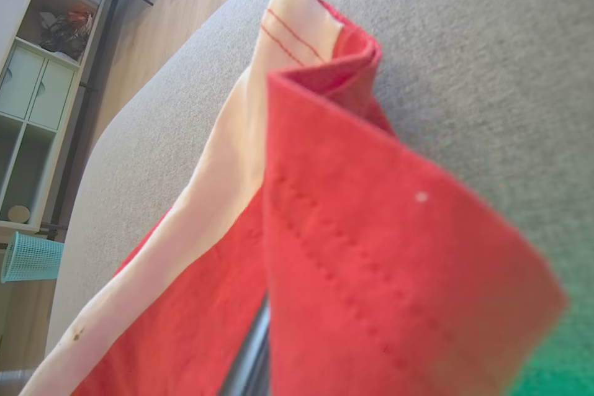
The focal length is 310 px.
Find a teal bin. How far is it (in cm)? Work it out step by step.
Position in the image: (31, 256)
Endpoints: (27, 280), (36, 236)
Span in pixels = sqrt((36 - 27)^2 + (280 - 236)^2) = 45 px
Actual span: about 21.5 cm
Distance from the camera = focal length * actual span / span in pixels = 310 * 21.5 / 45 = 148.1 cm
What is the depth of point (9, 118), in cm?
152.4
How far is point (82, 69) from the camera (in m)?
1.82
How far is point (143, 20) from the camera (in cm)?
174.6
